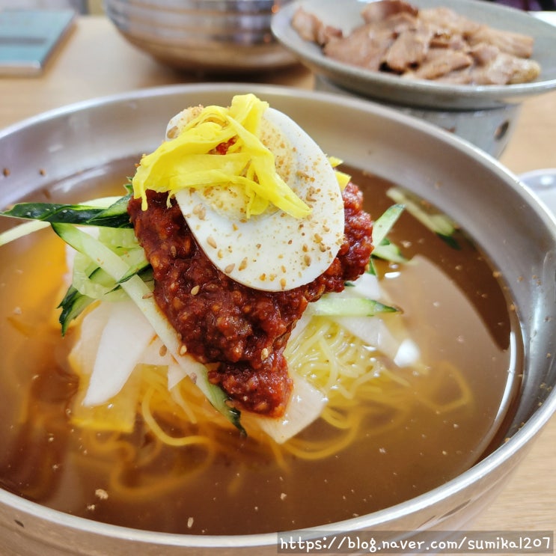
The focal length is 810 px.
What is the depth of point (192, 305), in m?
0.22
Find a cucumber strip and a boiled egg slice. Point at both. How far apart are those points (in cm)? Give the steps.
Cucumber strip: pixel (149, 313), depth ≈ 22.9 cm
Boiled egg slice: pixel (273, 228), depth ≈ 22.0 cm
Difference across the image ≈ 4.2 cm
Depth difference = 22.9 - 22.0 = 0.9 cm
Distance = sqrt(difference across the image^2 + depth difference^2) = sqrt(4.2^2 + 0.9^2) = 4.3 cm
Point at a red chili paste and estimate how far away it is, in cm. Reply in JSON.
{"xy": [238, 307], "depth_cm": 21.7}
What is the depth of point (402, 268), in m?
0.28
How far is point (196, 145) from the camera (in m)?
0.21
